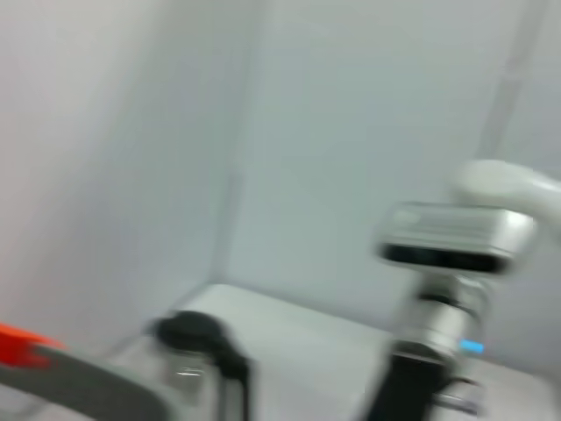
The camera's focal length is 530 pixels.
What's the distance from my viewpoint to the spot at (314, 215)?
Roughly 91.2 centimetres.
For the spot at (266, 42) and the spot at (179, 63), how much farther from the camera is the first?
Roughly 14.1 centimetres.
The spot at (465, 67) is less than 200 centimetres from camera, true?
Yes.
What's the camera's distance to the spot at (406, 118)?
Roughly 84.2 centimetres.
